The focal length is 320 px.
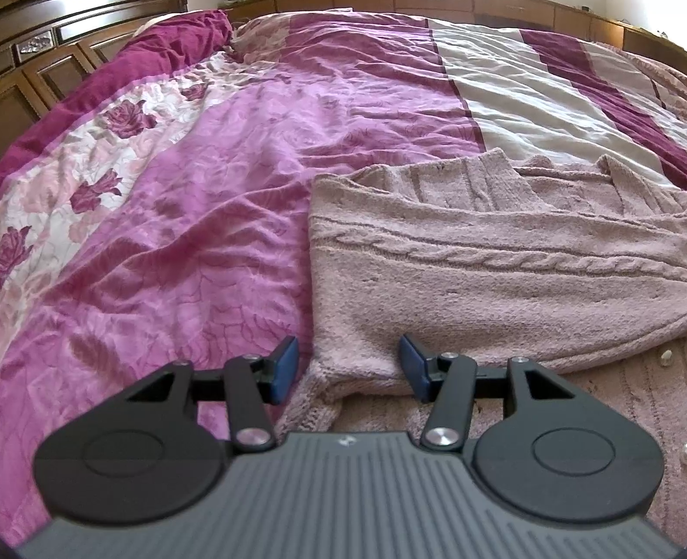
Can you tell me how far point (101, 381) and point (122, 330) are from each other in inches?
1.61

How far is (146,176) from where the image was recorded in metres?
0.336

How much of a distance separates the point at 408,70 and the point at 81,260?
589mm

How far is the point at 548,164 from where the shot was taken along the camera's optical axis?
0.862ft

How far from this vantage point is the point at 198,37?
723mm

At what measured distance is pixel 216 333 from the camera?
18.3 centimetres

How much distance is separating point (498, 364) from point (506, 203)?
0.150 meters

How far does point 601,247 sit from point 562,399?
0.575 feet

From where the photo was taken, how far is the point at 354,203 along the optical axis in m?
0.236

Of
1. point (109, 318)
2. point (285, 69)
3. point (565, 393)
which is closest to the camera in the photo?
point (565, 393)

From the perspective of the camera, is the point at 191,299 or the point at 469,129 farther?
the point at 469,129

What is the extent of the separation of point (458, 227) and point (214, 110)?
0.463 metres

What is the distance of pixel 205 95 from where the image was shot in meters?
0.554

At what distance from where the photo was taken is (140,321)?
0.196 meters

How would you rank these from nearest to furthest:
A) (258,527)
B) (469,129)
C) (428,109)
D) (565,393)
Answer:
(258,527) < (565,393) < (469,129) < (428,109)

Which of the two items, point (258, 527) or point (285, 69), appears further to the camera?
point (285, 69)

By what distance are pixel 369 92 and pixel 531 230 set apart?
1.237ft

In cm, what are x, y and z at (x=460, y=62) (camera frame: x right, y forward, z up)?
(24.2, 52.6, 44.5)

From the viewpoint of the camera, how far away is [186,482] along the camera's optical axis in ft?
0.147

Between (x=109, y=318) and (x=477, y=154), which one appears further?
(x=477, y=154)

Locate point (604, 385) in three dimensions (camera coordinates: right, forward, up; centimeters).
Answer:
(14.2, 12.7, -6.0)

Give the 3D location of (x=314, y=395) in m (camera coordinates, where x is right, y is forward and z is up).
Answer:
(-0.013, 0.139, -0.053)

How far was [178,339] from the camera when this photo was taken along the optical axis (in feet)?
0.602
